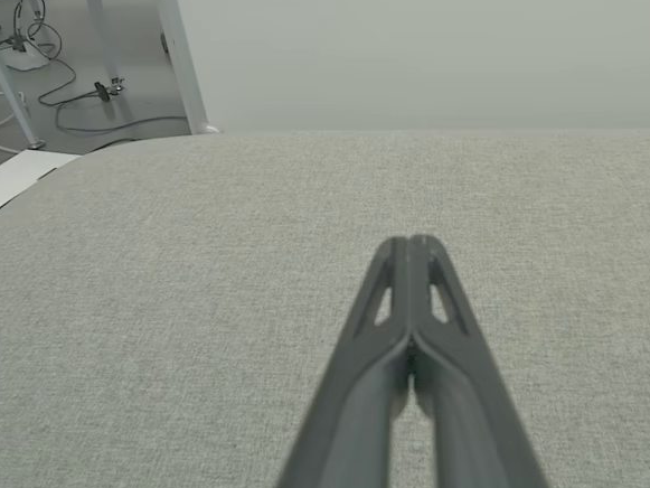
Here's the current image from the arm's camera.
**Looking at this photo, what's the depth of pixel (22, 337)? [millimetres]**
Approximately 312 mm.

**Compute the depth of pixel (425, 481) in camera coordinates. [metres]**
Estimated at 0.214 m.

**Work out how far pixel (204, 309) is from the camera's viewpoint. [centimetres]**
Around 30.4 cm.

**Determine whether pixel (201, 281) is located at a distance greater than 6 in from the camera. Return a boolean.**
true

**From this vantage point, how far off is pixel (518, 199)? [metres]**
0.344 m from the camera.

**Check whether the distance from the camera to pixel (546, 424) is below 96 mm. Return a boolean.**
false

